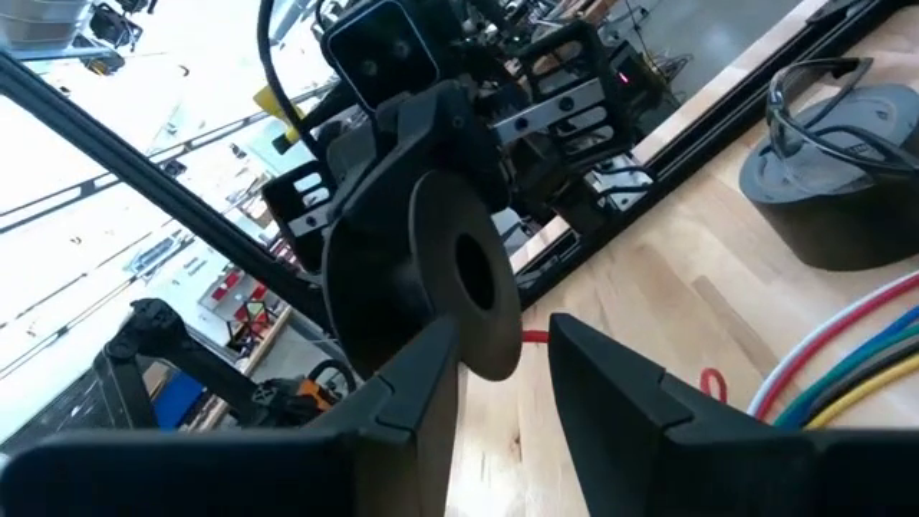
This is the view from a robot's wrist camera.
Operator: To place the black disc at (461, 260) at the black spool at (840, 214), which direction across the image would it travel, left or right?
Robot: right
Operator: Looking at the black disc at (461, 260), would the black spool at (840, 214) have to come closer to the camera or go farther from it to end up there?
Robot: closer
